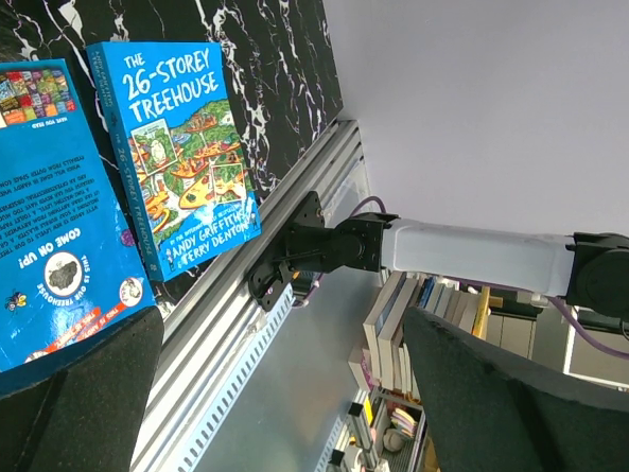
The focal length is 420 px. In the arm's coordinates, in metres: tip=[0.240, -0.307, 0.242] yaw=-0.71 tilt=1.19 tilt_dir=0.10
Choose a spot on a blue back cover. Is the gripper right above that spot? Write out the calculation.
Blue back cover: at (46, 264)
Spot straight below the gripper: (16, 267)
Error right in the image ≈ 0.021 m
Error up in the image ≈ -0.001 m
Image right, in the arm's axes = (cos(yaw), sin(yaw)) = (cos(-0.71), sin(-0.71)) = (0.758, -0.652)
Image up, in the arm's axes = (-sin(yaw), cos(yaw)) = (0.652, 0.758)
Move = error right * image right + error up * image up = 0.021 * (0.758, -0.652) + (-0.001) * (0.652, 0.758) = (0.015, -0.014) m
Goal = tip + move = (0.240, -0.307) + (0.015, -0.014) = (0.255, -0.321) m
Length of the move = sqrt(0.015^2 + (-0.014)^2) = 0.021 m
Lined up (within 0.02 m)? 0.021 >= 0.02, so no
